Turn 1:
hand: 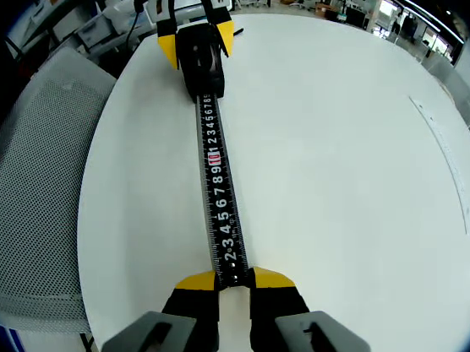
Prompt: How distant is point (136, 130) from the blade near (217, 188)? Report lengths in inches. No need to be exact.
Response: 6

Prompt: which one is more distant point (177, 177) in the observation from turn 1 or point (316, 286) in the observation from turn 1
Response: point (177, 177) in the observation from turn 1

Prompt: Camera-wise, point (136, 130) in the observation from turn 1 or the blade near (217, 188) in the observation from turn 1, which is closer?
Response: blade near (217, 188) in the observation from turn 1

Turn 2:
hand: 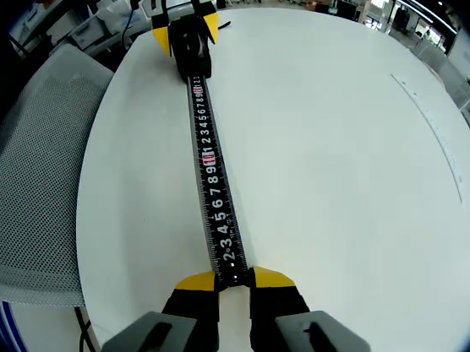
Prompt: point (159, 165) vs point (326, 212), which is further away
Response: point (159, 165)

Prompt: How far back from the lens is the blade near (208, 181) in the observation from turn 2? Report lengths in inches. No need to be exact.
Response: 5

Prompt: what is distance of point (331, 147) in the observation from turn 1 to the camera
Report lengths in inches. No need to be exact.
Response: 6

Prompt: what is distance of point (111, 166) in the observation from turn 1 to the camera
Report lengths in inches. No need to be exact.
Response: 7

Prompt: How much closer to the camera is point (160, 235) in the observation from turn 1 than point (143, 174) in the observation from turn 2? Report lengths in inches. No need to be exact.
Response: 1

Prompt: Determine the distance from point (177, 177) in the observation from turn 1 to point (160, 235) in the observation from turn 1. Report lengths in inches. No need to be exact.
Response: 2

